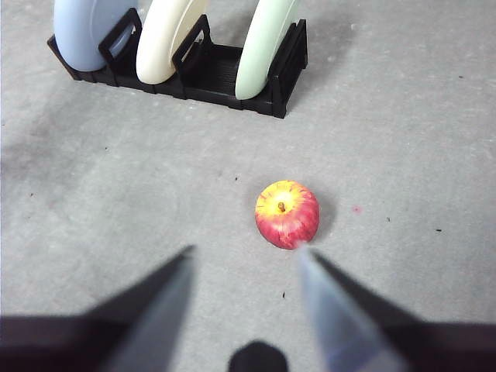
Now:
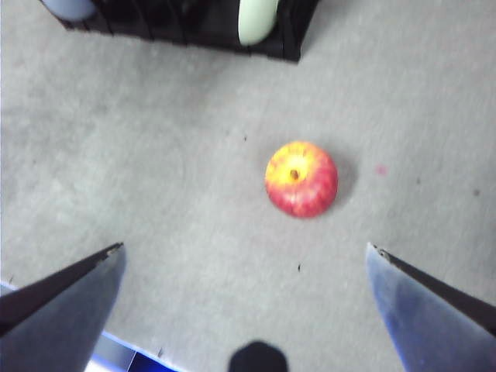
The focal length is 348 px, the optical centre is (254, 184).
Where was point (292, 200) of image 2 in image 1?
[279, 229]
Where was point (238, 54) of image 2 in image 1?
[231, 108]
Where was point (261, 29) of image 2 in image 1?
[254, 87]
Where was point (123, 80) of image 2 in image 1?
[125, 125]
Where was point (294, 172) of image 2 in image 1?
[282, 204]
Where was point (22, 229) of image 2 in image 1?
[12, 258]
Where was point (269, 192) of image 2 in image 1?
[258, 222]
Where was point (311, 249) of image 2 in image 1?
[295, 278]
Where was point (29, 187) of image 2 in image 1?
[23, 217]
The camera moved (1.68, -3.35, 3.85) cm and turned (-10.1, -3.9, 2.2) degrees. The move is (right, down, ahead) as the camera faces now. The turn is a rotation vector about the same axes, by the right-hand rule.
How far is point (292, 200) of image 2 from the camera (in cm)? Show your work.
Match in image 1: (279, 229)
Lens distortion: small
Corrected for the turn = (279, 229) rotated by (10.1, 3.9, -2.2) degrees = (303, 166)
Disparity in y = 166 − 200 = -34 px
Pixels from centre = 166 − 184 = -18 px
Depth = (focal length × move down − pixels from centre × move ahead) ÷ disparity = (348 × (-3.35) − (-18) × 3.85) ÷ (-34) = (-1165.8 − (-69.3)) ÷ (-34) = -1096.5 ÷ (-34) = 32.2 cm
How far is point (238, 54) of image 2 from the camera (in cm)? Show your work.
Match in image 1: (231, 108)
Lens distortion: small
Corrected for the turn = (231, 108) rotated by (10.1, 3.9, -2.2) degrees = (250, 41)
Disparity in y = 41 − 54 = -13 px
Pixels from centre = 41 − 184 = -143 px
Depth = (focal length × move down − pixels from centre × move ahead) ÷ disparity = (348 × (-3.35) − (-143) × 3.85) ÷ (-13) = (-1165.8 − (-550.55)) ÷ (-13) = -615.25 ÷ (-13) = 47.3 cm
